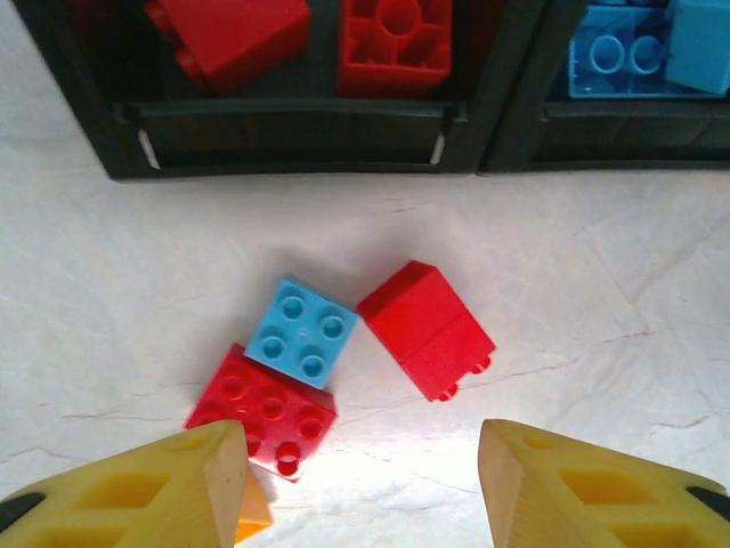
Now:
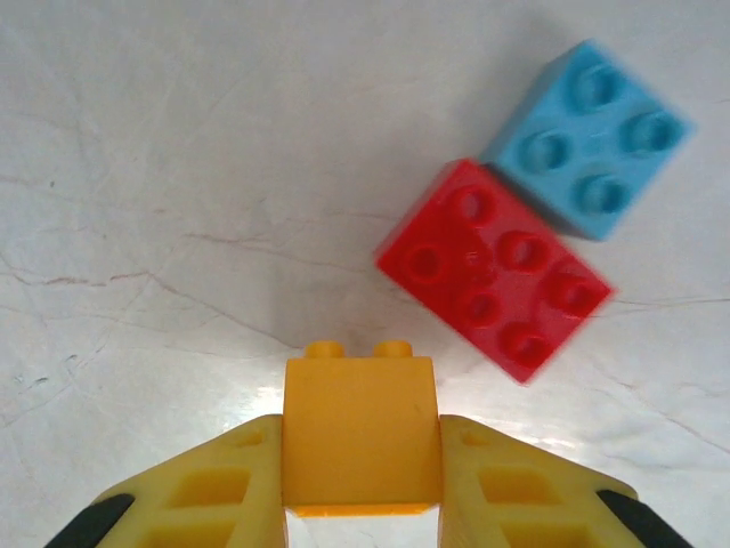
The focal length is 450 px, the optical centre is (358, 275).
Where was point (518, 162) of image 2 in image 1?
[260, 351]
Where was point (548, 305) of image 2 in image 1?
[297, 432]
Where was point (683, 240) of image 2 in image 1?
[397, 363]
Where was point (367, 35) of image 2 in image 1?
[165, 274]
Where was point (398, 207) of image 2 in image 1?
[206, 375]
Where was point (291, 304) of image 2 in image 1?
hidden
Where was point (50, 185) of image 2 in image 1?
out of view
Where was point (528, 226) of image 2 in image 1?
[274, 388]
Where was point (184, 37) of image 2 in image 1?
[42, 293]
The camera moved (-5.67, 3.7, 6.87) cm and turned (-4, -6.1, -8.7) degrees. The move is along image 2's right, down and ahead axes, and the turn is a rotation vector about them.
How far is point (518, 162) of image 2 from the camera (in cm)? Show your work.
Same point in image 1: (260, 351)
Lens distortion: small
Corrected for the turn = (260, 351) rotated by (4, 6.1, 8.7) degrees = (302, 306)
Disparity in x = 302 − 518 = -216 px
Pixels from centre = 302 − 358 = -56 px
Depth = (focal length × move right − pixels from centre × move ahead) / disparity = (450 × (-5.67) − (-56) × 6.87) / (-216) = (-2551.5 − (-384.72)) / (-216) = -2166.78 / (-216) = 10.0 cm
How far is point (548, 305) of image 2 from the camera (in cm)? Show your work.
Same point in image 1: (297, 432)
Lens distortion: small
Corrected for the turn = (297, 432) rotated by (4, 6.1, 8.7) degrees = (326, 389)
Disparity in x = 326 − 548 = -222 px
Pixels from centre = 326 − 358 = -32 px
Depth = (focal length × move right − pixels from centre × move ahead) / disparity = (450 × (-5.67) − (-32) × 6.87) / (-222) = (-2551.5 − (-219.84)) / (-222) = -2331.66 / (-222) = 10.5 cm
